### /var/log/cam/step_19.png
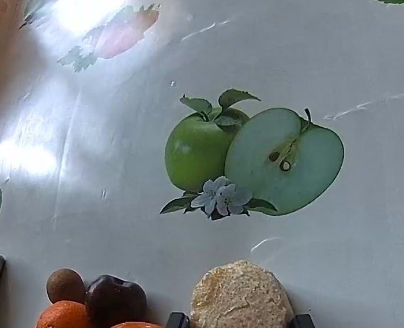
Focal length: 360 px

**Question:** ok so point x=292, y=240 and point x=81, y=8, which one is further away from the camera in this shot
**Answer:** point x=81, y=8

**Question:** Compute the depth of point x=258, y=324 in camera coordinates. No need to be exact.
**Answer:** 104mm

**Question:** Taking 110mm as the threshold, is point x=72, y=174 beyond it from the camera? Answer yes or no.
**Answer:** yes

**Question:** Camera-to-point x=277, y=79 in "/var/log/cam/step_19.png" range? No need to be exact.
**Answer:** 196mm

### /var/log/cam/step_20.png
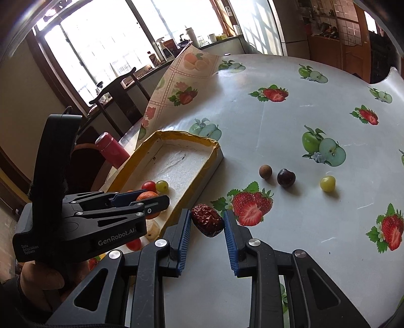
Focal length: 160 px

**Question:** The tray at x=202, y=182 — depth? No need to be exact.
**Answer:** 257mm

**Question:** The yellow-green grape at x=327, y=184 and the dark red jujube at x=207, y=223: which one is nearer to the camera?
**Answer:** the dark red jujube

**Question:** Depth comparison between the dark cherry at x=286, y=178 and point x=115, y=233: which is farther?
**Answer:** the dark cherry at x=286, y=178

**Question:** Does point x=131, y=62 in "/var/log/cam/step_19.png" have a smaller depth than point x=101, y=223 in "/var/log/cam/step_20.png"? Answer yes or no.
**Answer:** no

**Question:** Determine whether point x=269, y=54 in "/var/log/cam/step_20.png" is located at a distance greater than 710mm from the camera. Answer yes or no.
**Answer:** yes

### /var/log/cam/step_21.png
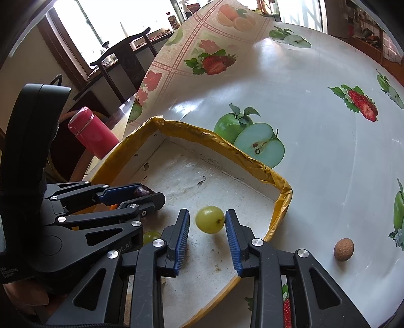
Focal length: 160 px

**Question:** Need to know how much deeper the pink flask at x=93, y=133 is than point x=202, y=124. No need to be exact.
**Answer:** 57mm

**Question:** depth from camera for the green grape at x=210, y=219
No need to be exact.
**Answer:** 116mm

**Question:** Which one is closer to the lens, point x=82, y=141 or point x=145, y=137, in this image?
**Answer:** point x=145, y=137

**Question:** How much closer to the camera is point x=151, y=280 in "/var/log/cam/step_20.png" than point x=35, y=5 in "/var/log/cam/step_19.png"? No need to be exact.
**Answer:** 353mm

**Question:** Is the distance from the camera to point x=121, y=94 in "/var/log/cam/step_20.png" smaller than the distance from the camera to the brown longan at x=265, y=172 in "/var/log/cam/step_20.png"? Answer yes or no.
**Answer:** no

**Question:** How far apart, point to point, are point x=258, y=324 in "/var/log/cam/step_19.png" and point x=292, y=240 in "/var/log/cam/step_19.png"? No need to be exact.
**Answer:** 49mm

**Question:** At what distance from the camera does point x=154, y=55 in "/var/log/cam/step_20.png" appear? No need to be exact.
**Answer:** 1010mm

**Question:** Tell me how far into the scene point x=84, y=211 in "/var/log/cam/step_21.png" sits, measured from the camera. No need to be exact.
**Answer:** 162mm

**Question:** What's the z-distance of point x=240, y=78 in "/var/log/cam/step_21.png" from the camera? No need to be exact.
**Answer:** 202mm

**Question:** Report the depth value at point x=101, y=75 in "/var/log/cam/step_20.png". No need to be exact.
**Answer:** 935mm

